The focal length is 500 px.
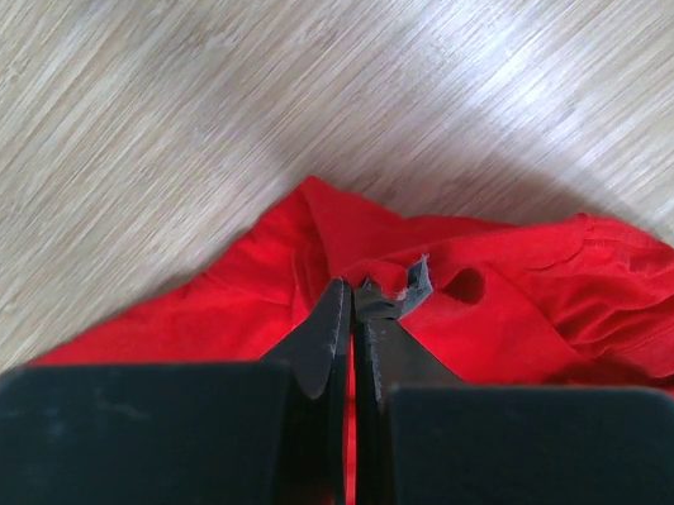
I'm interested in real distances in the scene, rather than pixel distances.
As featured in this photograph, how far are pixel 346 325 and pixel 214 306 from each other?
170 millimetres

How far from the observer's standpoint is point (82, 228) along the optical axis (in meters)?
0.251

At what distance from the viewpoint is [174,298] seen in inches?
10.28

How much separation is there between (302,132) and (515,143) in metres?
0.102

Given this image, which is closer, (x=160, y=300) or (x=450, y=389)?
(x=450, y=389)

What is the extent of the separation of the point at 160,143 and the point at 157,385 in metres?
0.218

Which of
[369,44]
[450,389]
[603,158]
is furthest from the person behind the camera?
[603,158]

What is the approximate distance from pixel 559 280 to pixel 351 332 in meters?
0.185

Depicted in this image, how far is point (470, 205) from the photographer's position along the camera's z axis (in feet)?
0.809

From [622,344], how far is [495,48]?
0.170 m

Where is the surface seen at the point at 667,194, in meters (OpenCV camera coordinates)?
(0.171, -0.030, 0.245)

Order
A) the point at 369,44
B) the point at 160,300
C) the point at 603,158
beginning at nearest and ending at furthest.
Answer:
the point at 369,44 → the point at 603,158 → the point at 160,300

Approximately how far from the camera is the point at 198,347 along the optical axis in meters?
0.276

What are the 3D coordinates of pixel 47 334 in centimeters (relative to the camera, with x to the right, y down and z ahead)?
(-15.7, 4.5, 27.8)

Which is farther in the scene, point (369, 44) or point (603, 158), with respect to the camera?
point (603, 158)

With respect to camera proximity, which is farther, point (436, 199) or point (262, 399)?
point (436, 199)

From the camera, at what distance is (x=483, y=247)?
9.15 inches

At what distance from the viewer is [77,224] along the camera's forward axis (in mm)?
250

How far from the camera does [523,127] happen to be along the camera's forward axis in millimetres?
230

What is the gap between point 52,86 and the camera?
22.0 cm

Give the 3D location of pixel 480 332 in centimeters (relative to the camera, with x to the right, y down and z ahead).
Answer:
(7.9, 4.4, 27.0)

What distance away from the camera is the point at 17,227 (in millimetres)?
250

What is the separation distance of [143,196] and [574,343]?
0.235 m
